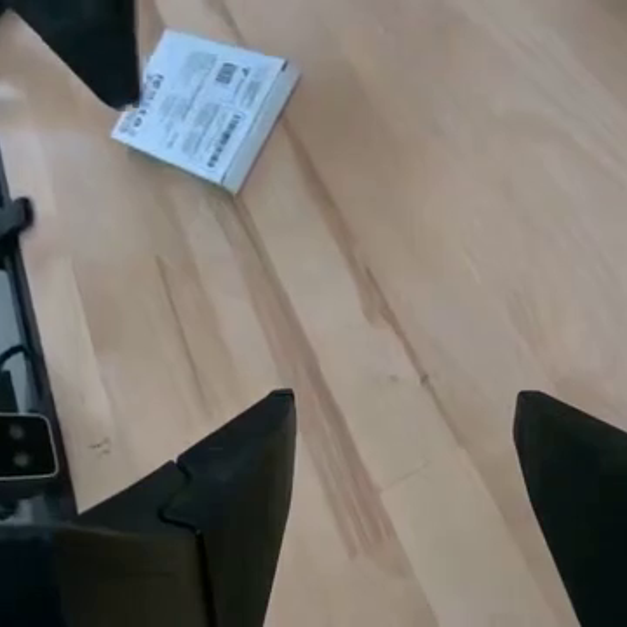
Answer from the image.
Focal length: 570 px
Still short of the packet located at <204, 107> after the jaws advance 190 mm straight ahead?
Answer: yes
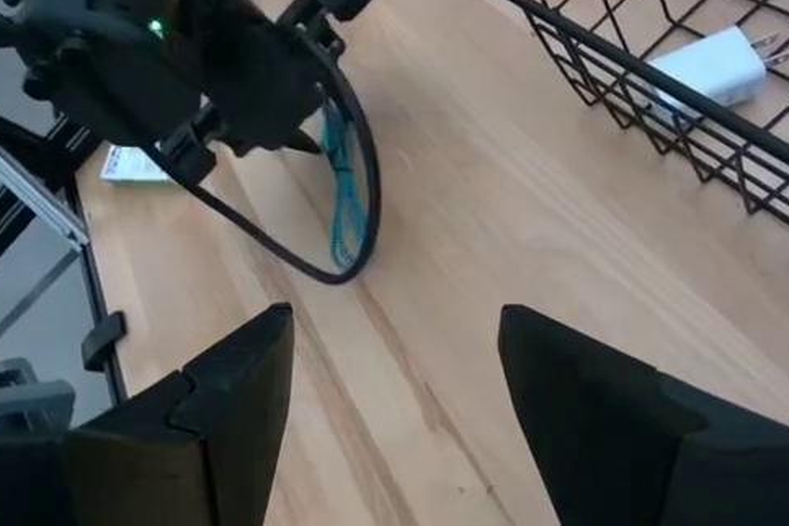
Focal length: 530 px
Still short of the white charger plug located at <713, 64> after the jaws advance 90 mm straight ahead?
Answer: yes
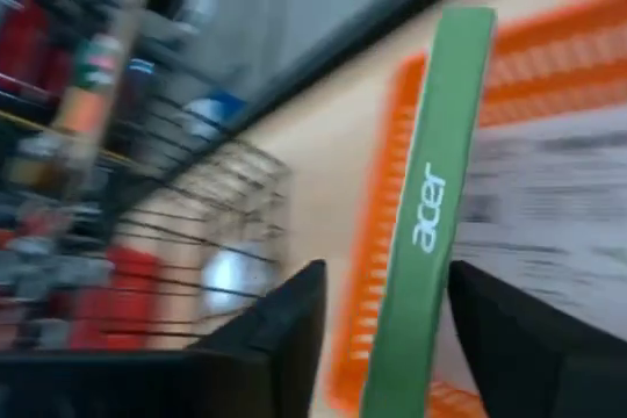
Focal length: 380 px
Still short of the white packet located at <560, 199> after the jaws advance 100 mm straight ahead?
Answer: no
